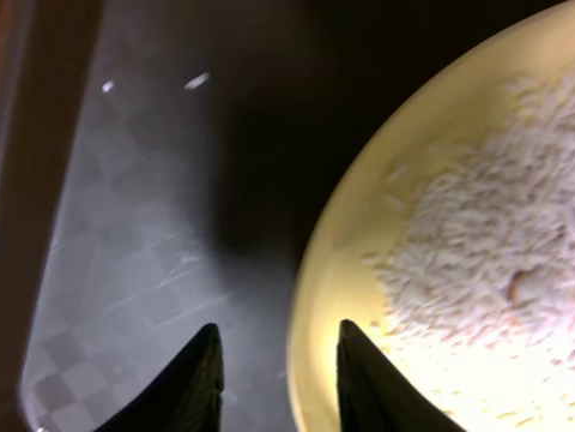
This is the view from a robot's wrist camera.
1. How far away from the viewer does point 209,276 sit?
The camera is 12.5cm from point 209,276.
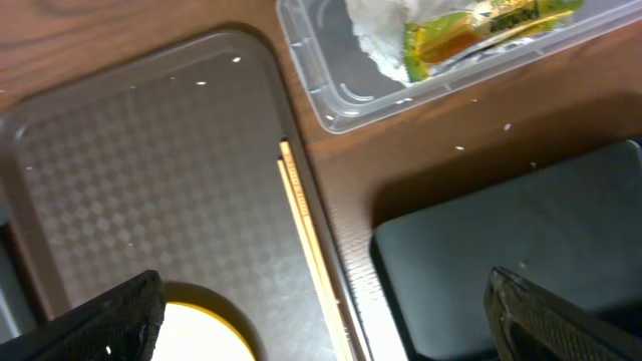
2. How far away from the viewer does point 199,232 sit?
The camera is 32.4cm from point 199,232.
